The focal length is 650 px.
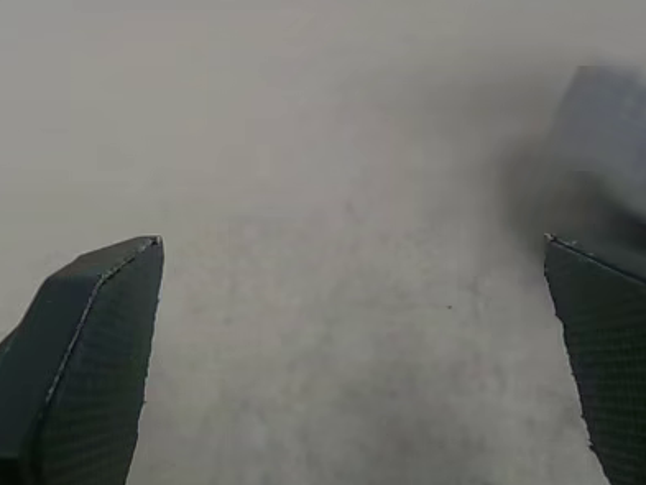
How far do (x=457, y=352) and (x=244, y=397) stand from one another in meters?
0.052

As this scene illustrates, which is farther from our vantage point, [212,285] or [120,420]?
[212,285]

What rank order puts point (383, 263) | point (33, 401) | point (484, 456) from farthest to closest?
point (383, 263)
point (484, 456)
point (33, 401)

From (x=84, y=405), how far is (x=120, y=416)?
12mm

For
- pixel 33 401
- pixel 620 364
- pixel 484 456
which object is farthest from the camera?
pixel 484 456

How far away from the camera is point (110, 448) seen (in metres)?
0.076

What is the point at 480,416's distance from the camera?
14.6 centimetres

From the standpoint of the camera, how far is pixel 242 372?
0.492 feet

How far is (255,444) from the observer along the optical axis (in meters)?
0.137

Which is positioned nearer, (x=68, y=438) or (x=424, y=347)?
(x=68, y=438)

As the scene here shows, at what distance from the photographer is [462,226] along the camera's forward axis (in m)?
0.192

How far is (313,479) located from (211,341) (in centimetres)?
4.2

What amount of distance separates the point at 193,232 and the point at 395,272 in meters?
0.057

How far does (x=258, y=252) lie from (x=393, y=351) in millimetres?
46

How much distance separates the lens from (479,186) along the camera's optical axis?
0.206 meters

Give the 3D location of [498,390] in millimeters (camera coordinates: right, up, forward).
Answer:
(39, -33, 151)

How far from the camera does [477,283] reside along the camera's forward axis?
0.177 m

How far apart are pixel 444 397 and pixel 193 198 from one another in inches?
3.61

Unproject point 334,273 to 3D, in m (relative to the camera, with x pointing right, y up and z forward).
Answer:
(0.003, -0.008, 0.175)

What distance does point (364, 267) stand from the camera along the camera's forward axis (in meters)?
0.178

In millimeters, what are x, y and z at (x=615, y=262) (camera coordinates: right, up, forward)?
(37, -2, 86)

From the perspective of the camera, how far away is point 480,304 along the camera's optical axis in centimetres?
17.1

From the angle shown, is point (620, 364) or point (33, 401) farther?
point (620, 364)
